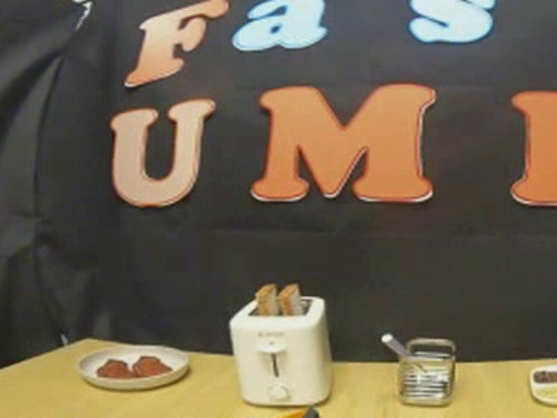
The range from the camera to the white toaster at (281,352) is 27.5 inches.
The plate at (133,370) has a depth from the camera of 33.3 inches.
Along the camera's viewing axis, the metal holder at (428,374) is 26.3 inches out.
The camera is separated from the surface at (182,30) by 44.4 inches.
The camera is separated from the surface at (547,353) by 31.2 inches.
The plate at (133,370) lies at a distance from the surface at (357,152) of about 27.4 inches.
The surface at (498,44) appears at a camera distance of 33.9 inches.
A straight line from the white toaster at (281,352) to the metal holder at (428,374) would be 9.6 inches long.
